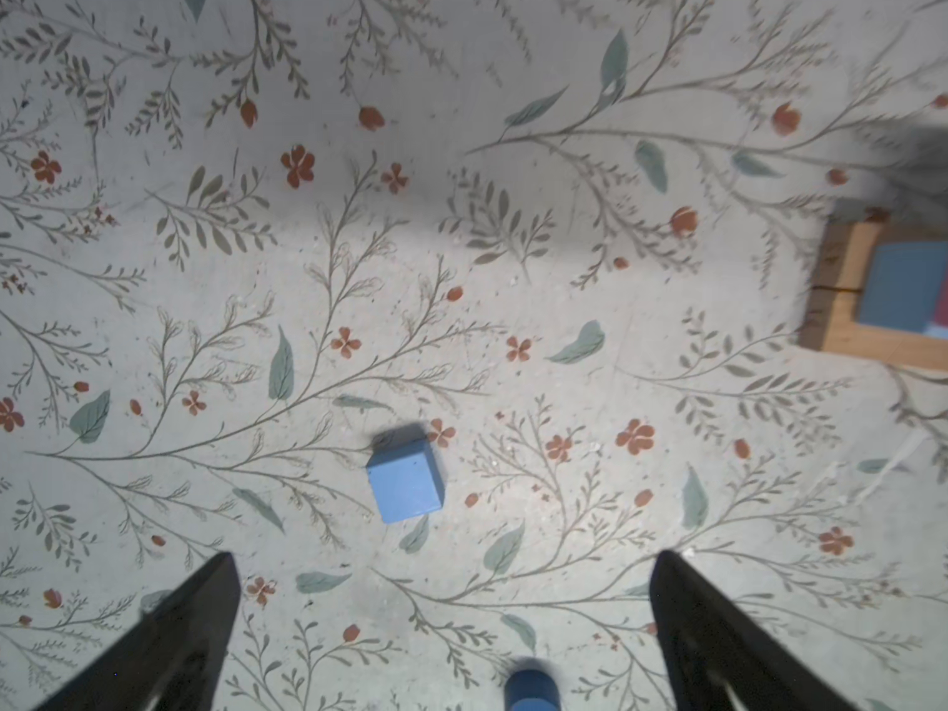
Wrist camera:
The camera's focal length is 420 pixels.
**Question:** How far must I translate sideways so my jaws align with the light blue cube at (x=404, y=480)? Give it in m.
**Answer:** Close to 0.017 m to the left.

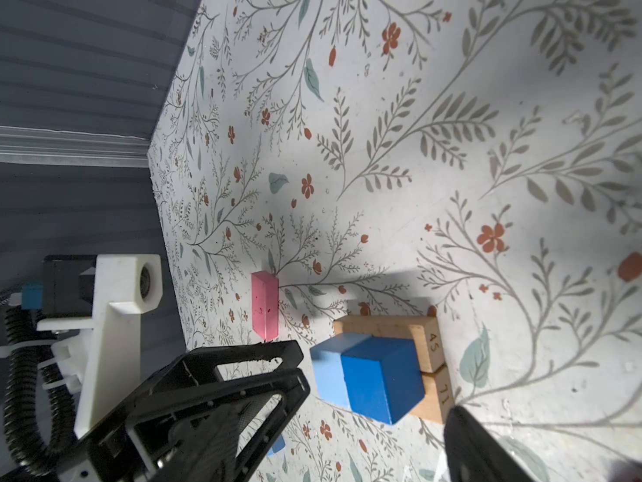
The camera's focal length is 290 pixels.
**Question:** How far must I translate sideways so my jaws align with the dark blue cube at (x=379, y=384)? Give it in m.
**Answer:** Close to 0.020 m to the right.

